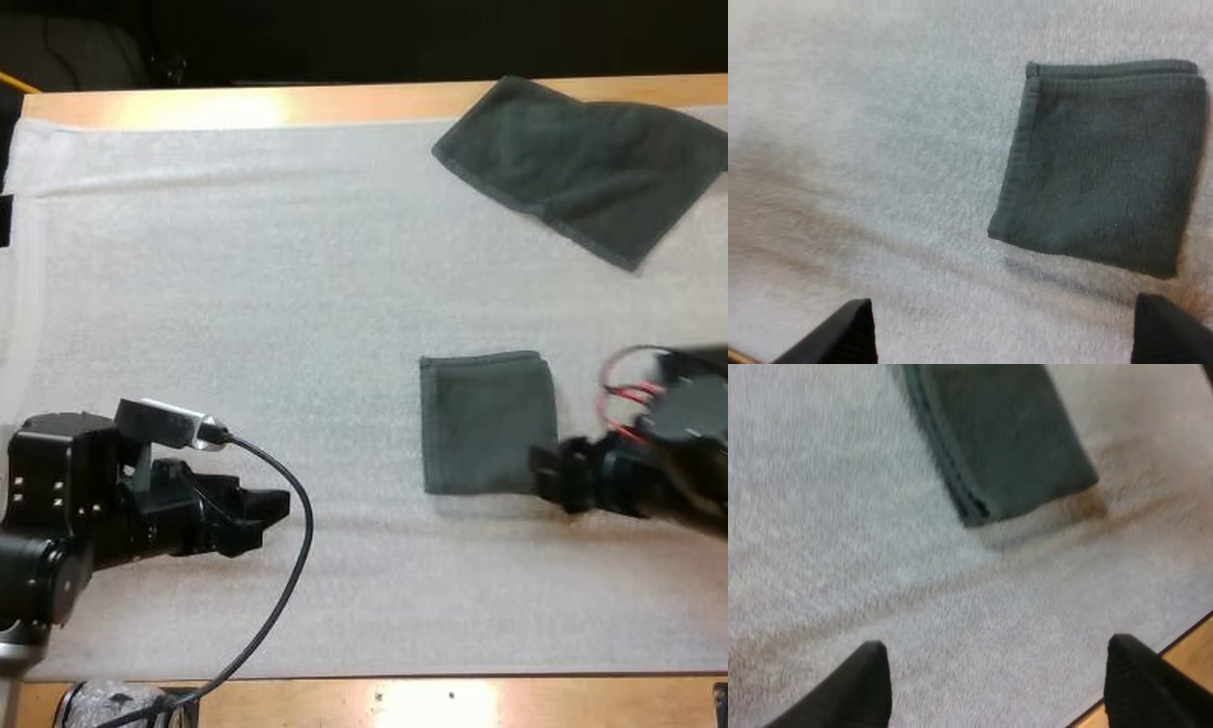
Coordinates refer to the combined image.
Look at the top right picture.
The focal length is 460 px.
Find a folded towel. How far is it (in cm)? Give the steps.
Location: (1106, 167)
Opposite edges: (1080, 258), (1123, 63)
Size in the image = √((1123 − 1080)² + (258 − 63)²) = 200 px
Physical size ≈ 16.4 cm
Distance = focal length × physical size ÷ size in the image = 460 × 16.4 ÷ 200 = 37.7 cm
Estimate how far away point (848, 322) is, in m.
0.092
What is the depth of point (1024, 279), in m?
0.391
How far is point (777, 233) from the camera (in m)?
0.520
